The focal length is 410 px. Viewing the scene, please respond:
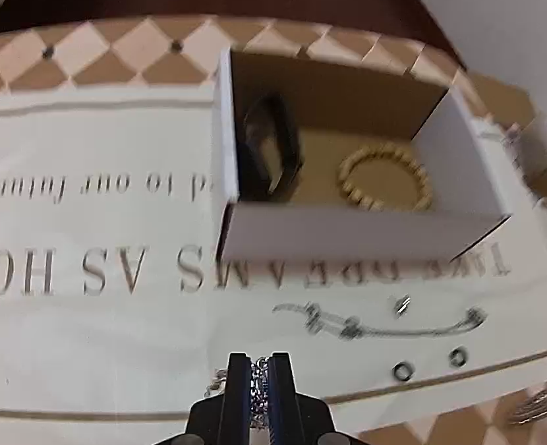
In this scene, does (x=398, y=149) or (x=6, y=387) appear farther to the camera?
(x=398, y=149)

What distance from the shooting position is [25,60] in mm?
300

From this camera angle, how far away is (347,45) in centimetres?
39.7

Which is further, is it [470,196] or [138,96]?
[138,96]

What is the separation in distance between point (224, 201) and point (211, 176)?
89 millimetres

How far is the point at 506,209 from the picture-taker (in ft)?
0.764

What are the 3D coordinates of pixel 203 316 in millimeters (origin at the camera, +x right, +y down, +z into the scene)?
(-41, 55, 231)

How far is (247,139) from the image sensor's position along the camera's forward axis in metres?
0.251

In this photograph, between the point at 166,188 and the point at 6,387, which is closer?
the point at 6,387

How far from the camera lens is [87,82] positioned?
300mm

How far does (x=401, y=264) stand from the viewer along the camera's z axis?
0.916 ft

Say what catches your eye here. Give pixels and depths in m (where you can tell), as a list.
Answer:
- thin silver chain [258,395]
- white cloth [95,339]: 0.210 m
- black band [273,144]
- long thin chain [351,328]
- white cardboard box [358,233]: 0.231 m
- beaded bracelet [386,179]

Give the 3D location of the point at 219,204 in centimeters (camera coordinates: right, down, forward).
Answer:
(-3.2, -1.1, 23.8)

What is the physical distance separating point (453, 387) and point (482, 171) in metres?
0.151

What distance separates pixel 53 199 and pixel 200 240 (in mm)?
107

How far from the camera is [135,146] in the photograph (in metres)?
0.279

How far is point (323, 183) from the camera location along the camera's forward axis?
297mm

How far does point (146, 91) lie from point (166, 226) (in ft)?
0.414
